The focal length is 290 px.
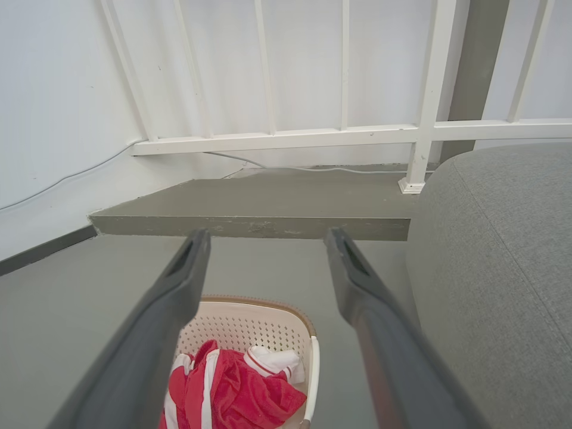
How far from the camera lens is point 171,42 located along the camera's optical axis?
0.783m

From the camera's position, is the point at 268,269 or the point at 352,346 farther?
the point at 268,269

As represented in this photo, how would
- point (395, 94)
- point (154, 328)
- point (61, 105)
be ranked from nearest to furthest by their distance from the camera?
1. point (154, 328)
2. point (61, 105)
3. point (395, 94)

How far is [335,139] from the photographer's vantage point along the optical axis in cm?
75.1

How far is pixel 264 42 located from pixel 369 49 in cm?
33.9

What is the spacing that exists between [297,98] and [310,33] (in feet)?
0.586

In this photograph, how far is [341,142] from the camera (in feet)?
2.476

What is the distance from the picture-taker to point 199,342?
0.512 meters

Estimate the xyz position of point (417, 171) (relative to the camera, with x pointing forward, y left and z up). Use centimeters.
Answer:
(78.2, -33.7, 11.2)

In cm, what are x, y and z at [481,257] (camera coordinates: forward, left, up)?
(31.2, -19.7, -4.4)

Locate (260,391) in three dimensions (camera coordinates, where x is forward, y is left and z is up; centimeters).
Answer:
(41.3, 3.5, -25.1)

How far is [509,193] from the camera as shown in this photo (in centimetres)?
33.7

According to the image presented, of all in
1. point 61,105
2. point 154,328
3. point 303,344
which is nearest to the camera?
point 154,328

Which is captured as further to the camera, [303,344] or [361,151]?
[361,151]

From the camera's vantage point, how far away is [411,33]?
0.796 metres

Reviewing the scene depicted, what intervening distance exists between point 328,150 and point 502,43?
510 millimetres

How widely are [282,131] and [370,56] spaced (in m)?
0.337

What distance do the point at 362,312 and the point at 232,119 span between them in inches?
38.73

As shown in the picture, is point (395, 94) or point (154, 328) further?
point (395, 94)

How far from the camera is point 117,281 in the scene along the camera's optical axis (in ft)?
2.336

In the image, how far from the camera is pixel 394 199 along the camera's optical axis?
0.784 m

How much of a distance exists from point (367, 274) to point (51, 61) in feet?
2.971

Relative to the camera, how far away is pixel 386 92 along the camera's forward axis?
889 millimetres
